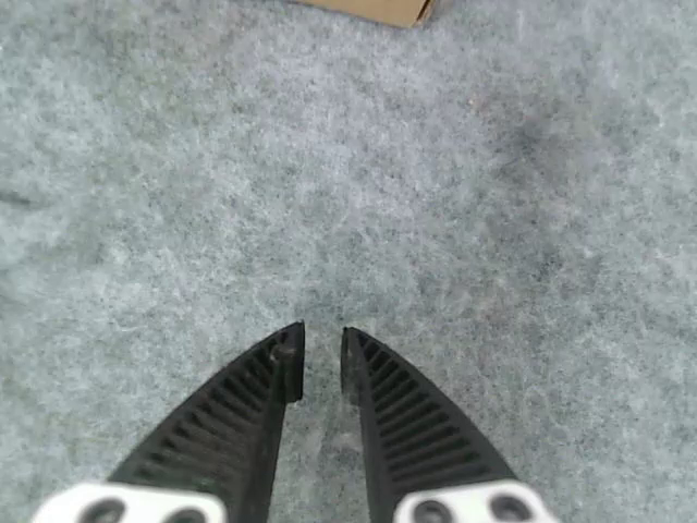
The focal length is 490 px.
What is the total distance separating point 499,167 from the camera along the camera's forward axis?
182 millimetres

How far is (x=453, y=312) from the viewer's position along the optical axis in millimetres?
175

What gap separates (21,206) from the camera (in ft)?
0.526

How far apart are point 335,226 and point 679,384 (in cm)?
14.0

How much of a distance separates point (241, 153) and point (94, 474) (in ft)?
0.378

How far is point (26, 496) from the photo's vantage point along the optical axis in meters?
0.155

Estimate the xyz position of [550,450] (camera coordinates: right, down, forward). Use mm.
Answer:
(69, 67, 176)

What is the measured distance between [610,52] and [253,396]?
184 mm

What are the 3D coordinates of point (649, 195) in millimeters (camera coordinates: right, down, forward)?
(111, -25, 188)

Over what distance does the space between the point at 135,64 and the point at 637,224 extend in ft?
0.624

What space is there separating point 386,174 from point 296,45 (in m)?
0.057

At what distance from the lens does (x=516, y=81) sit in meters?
0.186

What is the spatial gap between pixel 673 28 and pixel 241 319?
0.202 meters

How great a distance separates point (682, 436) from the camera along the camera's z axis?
0.595 feet

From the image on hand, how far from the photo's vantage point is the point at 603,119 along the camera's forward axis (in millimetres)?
188

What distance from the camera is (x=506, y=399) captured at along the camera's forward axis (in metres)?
0.175

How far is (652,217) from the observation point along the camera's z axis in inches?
7.36

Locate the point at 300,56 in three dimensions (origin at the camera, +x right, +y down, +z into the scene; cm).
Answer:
(-2.1, -7.4, 17.7)
